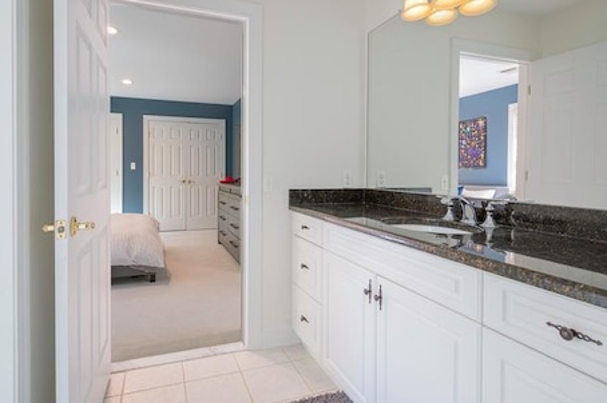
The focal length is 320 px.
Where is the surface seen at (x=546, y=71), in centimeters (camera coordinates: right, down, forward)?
(96, -53, 135)

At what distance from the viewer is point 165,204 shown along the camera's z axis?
586 centimetres

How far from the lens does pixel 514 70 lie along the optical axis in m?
1.47

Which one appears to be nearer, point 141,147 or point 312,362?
point 312,362

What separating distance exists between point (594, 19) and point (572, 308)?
1.09m

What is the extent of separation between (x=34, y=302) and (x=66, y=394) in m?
0.32

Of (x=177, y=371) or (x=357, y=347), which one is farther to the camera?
(x=177, y=371)

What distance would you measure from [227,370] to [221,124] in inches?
200

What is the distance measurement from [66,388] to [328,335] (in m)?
1.14

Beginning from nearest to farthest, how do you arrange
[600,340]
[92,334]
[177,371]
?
[600,340] → [92,334] → [177,371]

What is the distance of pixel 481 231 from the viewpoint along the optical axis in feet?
4.62

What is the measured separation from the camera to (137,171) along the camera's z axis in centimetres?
562

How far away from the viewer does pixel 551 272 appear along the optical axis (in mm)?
818

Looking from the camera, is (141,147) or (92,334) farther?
(141,147)

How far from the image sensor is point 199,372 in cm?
186

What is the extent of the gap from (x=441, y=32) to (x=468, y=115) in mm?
502

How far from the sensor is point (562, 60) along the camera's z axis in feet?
4.27

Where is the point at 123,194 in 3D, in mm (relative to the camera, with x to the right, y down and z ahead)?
(-3258, -147, 5526)

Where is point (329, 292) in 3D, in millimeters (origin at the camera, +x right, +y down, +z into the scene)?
(118, 457, 1715)

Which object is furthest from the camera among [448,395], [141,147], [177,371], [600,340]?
[141,147]

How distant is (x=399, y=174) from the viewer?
2131 millimetres

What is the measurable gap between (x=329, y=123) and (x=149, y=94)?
4.35 m

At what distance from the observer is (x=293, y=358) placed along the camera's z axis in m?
2.06
